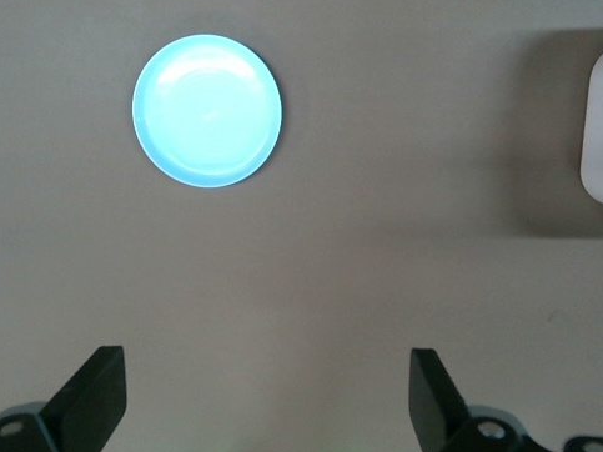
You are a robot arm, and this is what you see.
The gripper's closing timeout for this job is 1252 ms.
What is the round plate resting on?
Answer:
The round plate is on the plain greyish surface.
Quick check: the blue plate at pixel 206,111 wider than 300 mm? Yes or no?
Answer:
no
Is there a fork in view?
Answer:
No, there is no fork in view.
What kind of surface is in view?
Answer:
A plain, greyish-beige surface.
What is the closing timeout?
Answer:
1252 ms
